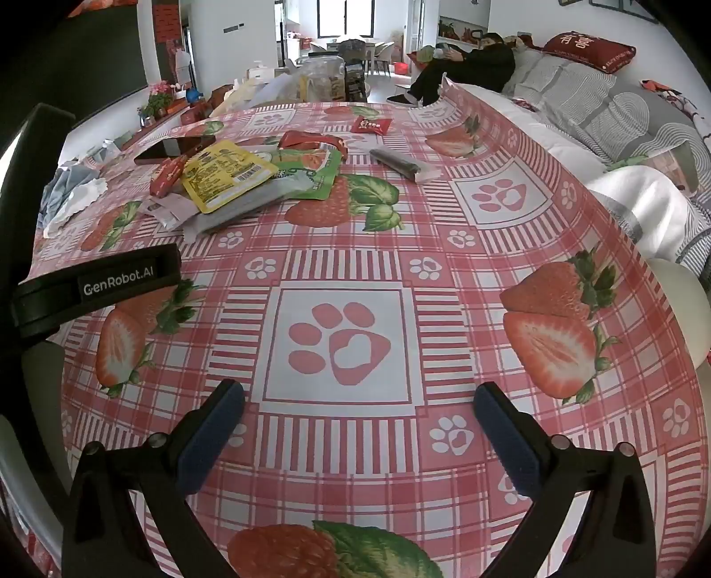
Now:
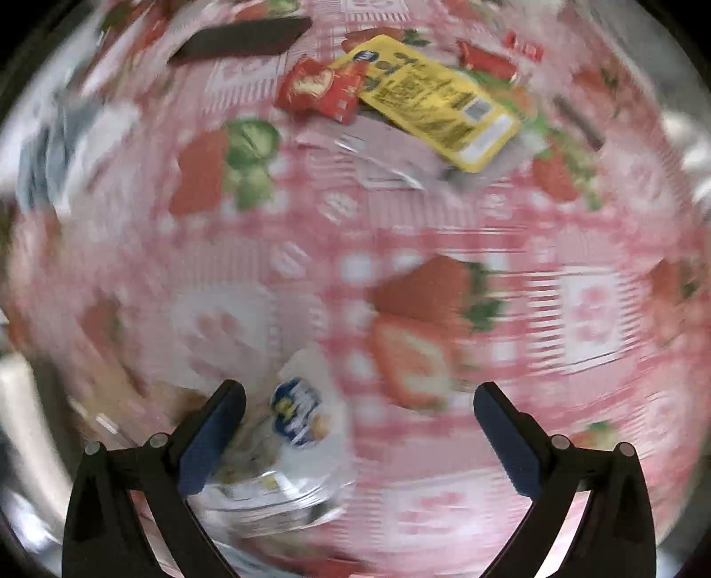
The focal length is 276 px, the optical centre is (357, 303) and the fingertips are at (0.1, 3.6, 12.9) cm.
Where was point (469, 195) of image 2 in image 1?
[208, 234]
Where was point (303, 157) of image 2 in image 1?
[140, 221]
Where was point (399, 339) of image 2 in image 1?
[117, 328]
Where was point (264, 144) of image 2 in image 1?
[131, 215]
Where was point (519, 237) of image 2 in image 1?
[236, 259]
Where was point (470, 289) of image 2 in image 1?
[173, 298]
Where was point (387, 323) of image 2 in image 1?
[116, 315]
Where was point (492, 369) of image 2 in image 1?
[161, 367]
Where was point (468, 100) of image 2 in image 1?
[246, 169]
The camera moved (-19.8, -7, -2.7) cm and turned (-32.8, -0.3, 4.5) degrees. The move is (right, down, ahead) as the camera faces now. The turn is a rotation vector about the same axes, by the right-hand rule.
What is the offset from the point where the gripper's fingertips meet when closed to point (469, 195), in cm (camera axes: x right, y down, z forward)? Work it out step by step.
In image 1: (208, 234)
Lens distortion: too large to triangulate
Depth by eye ≈ 16.3 cm
Right of the camera ≈ 7.4 cm
Down from the camera ≈ -7.2 cm
From the fingertips = (right, down, depth) − fingertips = (7.4, -7.2, 16.3) − (0.1, 3.6, 12.9) = (7.3, -10.8, 3.4) cm
If I closed now, would that point be between the fingertips? no
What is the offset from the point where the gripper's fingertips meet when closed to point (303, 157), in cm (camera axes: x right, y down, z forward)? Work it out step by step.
In image 1: (140, 221)
Lens distortion: too large to triangulate
Depth by eye ≈ 16.6 cm
Right of the camera ≈ -3.7 cm
Down from the camera ≈ -9.9 cm
From the fingertips = (right, down, depth) − fingertips = (-3.7, -9.9, 16.6) − (0.1, 3.6, 12.9) = (-3.8, -13.5, 3.7) cm
If I closed now, would that point be between the fingertips? no
